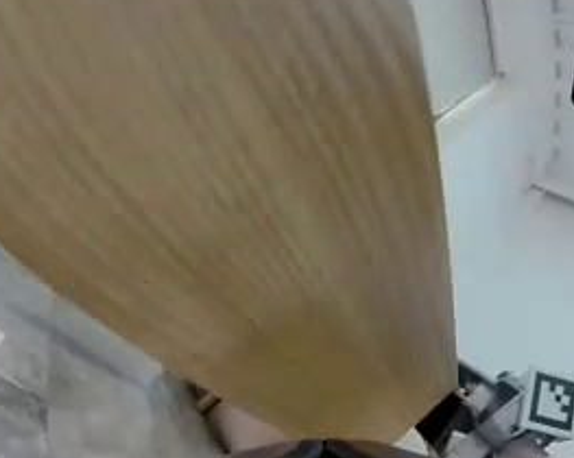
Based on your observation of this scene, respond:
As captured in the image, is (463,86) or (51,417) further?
(463,86)

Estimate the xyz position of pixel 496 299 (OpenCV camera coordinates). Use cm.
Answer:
(137.7, 43.4, 188.3)

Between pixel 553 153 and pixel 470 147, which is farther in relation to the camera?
pixel 553 153

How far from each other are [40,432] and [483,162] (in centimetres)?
230.8

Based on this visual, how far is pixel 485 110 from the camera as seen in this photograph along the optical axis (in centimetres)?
172.3

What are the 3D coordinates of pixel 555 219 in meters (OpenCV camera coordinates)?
(2.039, -0.146, 2.086)

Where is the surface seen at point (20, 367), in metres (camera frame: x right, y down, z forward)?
(-0.494, 0.231, 0.486)

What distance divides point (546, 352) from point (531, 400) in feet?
6.15

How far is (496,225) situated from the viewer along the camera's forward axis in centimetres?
224.7

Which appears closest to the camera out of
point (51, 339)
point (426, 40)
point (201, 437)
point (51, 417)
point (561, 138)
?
point (51, 417)

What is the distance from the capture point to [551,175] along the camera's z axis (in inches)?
87.54

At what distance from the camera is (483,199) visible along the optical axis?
2020 millimetres

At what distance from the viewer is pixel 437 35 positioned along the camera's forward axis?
5.237 feet

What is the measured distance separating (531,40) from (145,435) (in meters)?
2.65

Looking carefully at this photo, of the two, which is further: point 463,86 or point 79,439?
point 463,86

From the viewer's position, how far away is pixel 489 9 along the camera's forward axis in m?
1.67

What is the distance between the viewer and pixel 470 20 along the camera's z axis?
1668 millimetres

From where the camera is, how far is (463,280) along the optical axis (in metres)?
2.08

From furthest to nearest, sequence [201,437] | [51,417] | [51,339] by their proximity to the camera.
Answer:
[201,437], [51,339], [51,417]

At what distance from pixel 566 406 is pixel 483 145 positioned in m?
1.94

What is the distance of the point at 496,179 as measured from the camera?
6.650 ft

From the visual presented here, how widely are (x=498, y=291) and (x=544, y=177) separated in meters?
1.13

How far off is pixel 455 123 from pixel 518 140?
0.70 m
